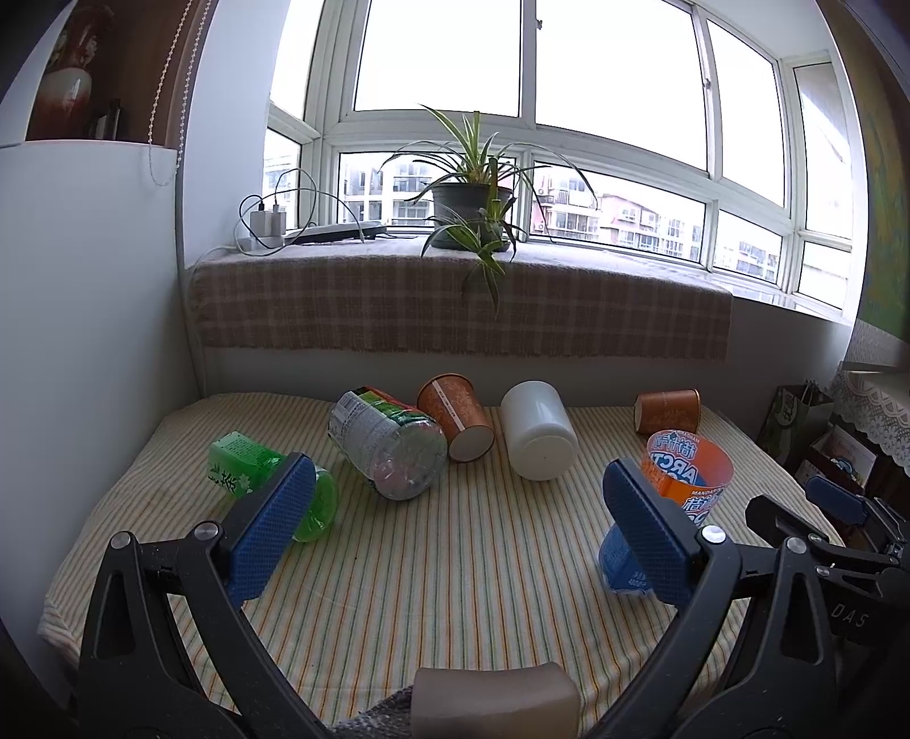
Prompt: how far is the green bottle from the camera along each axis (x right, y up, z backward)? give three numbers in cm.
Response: (-17.4, -8.2, -23.8)

